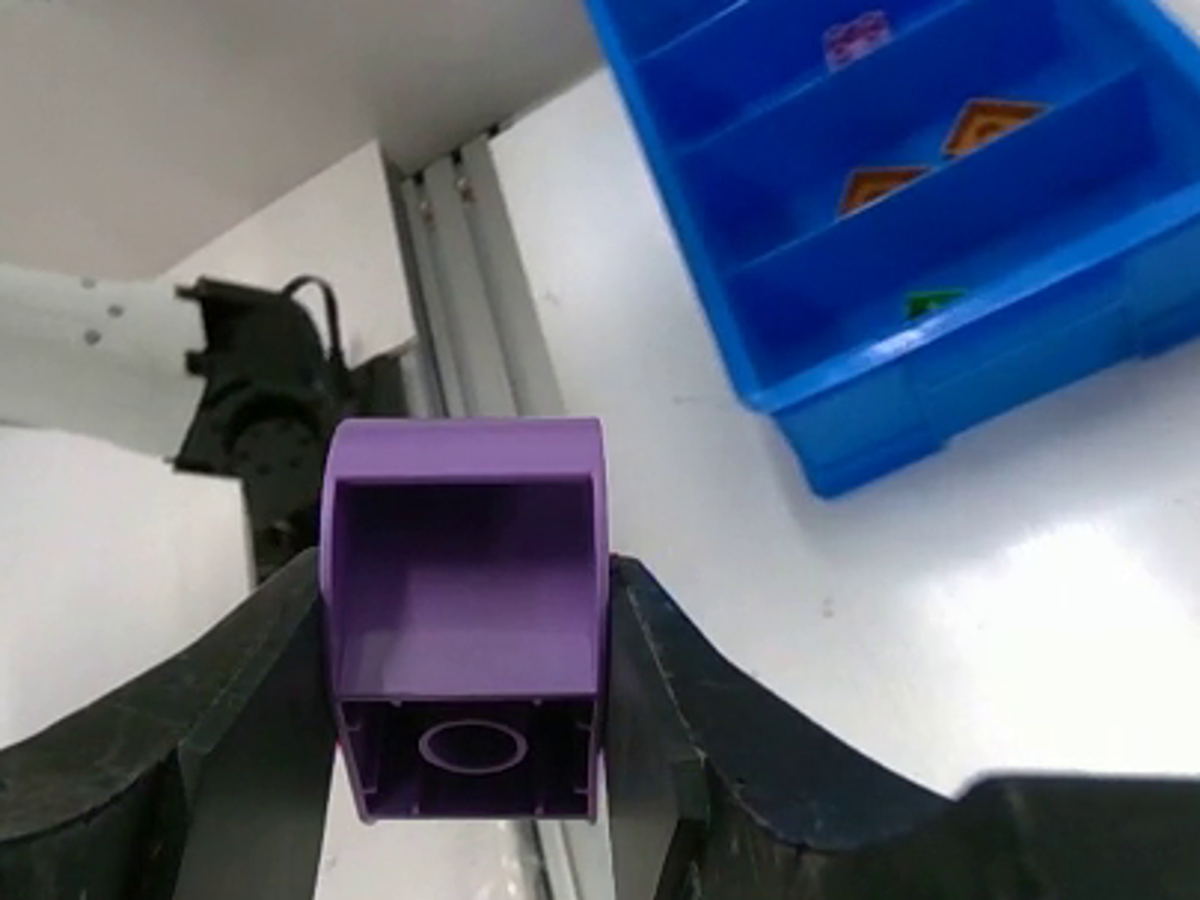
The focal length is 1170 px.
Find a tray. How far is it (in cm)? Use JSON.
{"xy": [1041, 357], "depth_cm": 43.6}
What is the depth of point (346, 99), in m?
0.758
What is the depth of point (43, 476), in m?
0.793
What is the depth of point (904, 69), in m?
0.528
